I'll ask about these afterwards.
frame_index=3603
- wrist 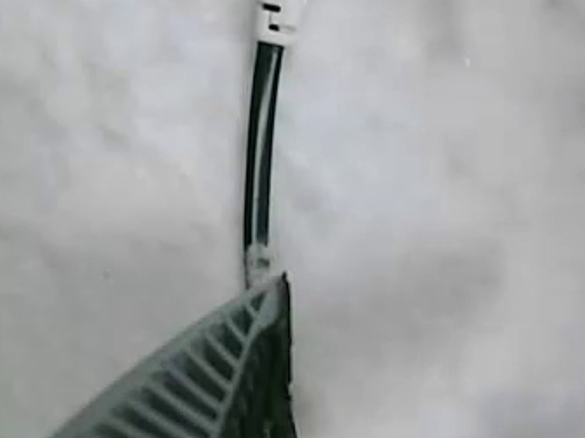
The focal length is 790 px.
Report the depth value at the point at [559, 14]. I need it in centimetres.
14.2 cm

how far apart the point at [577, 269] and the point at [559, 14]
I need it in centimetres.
4.8 cm

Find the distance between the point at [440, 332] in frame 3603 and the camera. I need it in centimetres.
15.1 cm

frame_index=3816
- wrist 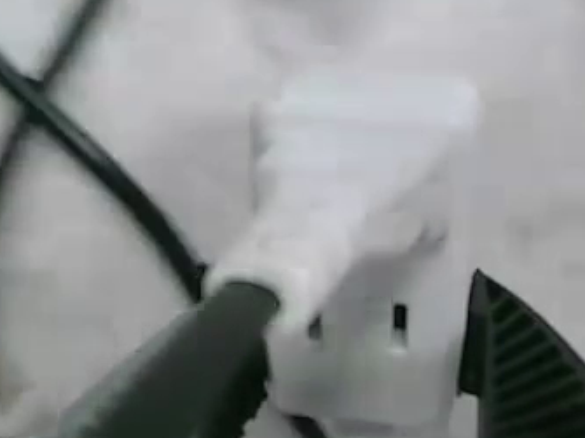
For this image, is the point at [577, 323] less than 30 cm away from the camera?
yes

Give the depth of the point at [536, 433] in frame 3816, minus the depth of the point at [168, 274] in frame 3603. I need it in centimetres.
-7.0 cm

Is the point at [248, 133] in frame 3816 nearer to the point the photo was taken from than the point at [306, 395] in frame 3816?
no

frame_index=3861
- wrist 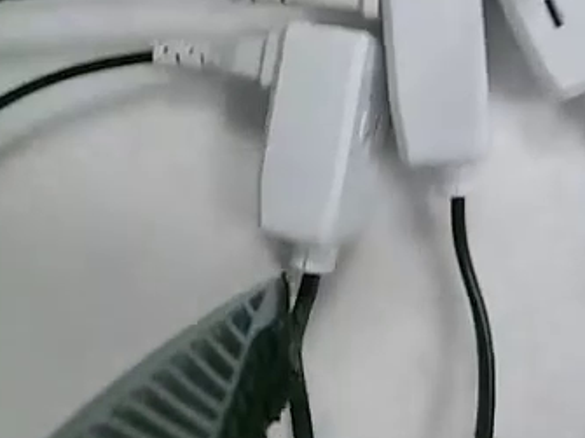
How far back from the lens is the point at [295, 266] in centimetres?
18.5 cm

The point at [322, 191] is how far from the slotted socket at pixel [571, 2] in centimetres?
6.6 cm

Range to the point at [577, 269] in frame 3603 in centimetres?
14.5 cm

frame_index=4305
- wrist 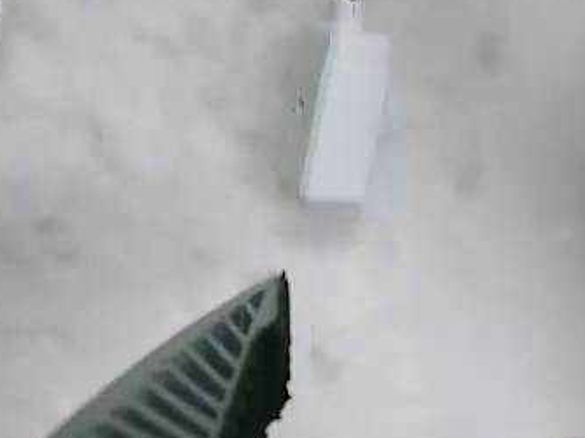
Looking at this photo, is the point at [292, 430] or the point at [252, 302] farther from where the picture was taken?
the point at [292, 430]

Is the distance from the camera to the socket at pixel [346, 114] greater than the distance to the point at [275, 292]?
yes

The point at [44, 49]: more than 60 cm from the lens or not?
no

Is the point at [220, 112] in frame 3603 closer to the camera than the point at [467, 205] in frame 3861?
yes

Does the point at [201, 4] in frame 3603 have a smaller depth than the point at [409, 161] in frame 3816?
no

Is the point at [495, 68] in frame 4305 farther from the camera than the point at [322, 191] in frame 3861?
yes

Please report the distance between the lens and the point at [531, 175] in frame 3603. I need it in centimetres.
14.5 cm

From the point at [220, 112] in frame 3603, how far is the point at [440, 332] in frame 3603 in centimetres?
6.1 cm

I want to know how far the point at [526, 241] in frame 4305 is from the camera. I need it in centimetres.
24.1 cm

